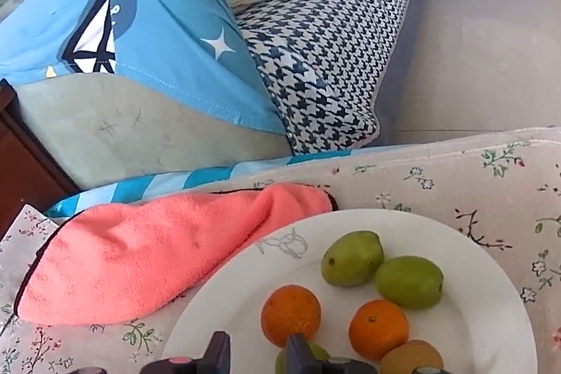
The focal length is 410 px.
Does the green fruit near (353, 258) stretch wider than 1.8in? (Y/N)
Answer: N
I want the one farther from the camera, the green fruit near (353, 258) or the white plate.
Answer: The green fruit
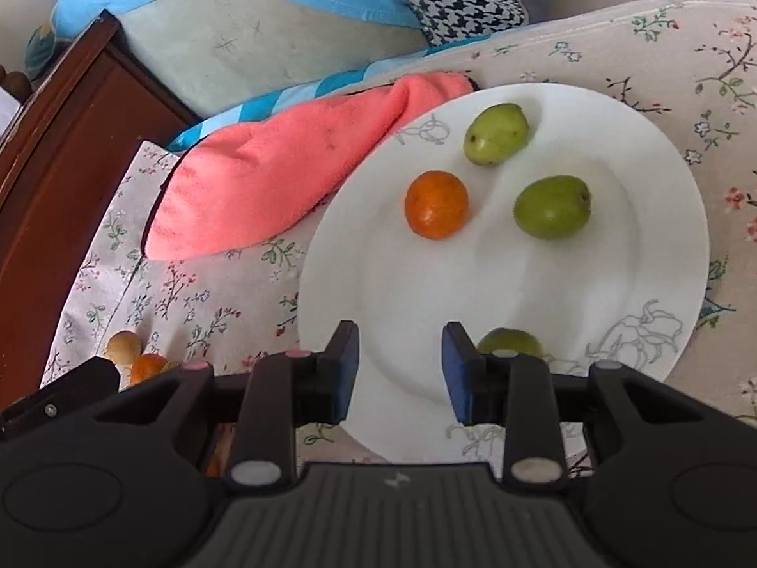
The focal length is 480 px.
Does the orange near (435, 199) stretch wider than 2in? (Y/N)
Answer: N
I want the one farther from the camera, the orange near (435, 199) or the white plate.
Answer: The orange
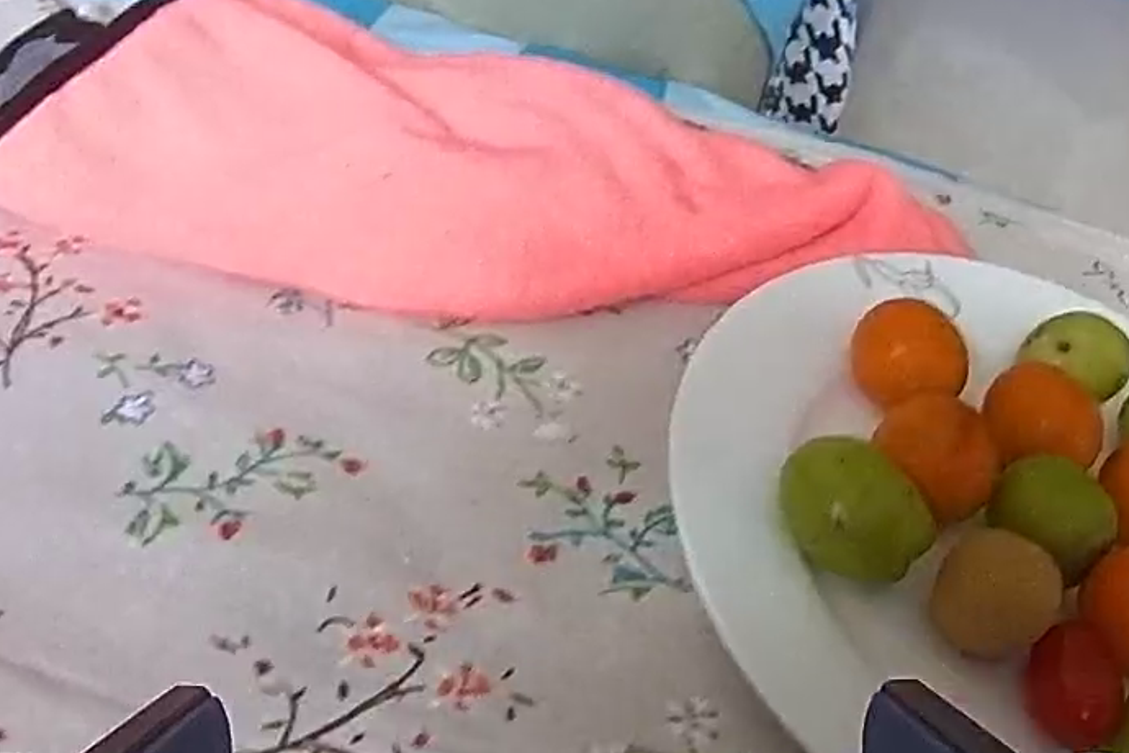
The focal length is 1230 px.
I want the one farther from the camera, the pink towel or the white plate near (817, 640).
Answer: The pink towel
